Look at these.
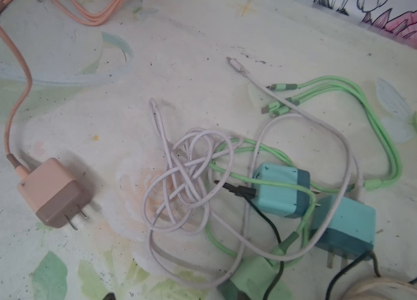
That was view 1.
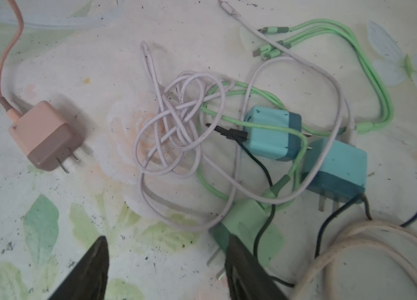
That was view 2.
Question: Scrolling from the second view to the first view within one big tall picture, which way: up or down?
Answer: up

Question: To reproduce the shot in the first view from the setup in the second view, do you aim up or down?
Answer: up

